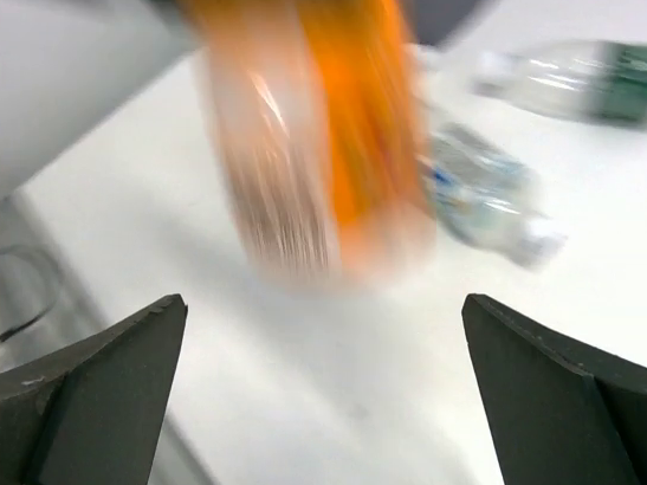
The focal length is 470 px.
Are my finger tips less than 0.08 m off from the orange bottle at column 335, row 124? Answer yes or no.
yes
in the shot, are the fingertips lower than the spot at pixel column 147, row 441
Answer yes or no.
no
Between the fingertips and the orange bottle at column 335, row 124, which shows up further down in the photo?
the fingertips
